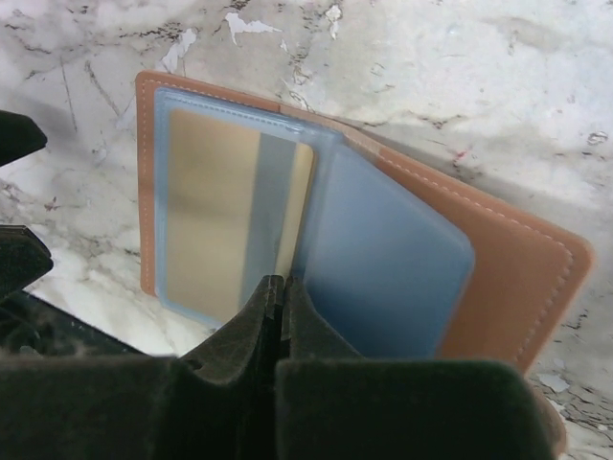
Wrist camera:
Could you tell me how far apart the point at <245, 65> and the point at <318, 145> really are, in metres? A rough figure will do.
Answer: roughly 0.04 m
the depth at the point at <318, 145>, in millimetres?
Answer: roughly 132 mm
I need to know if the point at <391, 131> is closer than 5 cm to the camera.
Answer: no
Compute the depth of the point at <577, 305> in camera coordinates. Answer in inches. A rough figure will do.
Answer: roughly 5 in
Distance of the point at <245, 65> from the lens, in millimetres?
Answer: roughly 141 mm
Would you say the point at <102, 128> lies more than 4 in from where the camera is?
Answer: yes
